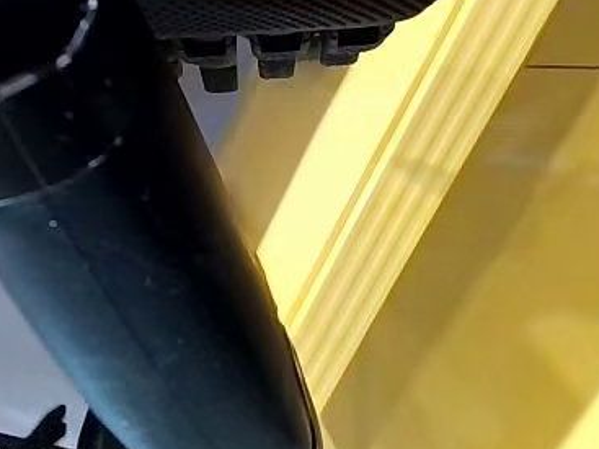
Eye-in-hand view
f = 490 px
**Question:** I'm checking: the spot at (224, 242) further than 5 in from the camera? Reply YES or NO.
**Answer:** NO

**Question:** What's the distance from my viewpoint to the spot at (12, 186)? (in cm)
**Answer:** Approx. 4.8 cm

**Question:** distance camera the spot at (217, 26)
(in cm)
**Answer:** Approx. 7.3 cm

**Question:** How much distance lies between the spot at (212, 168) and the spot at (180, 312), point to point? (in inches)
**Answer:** Approx. 0.8 in

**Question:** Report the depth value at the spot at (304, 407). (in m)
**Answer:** Approx. 0.090 m

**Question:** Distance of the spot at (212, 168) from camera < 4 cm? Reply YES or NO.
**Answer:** NO

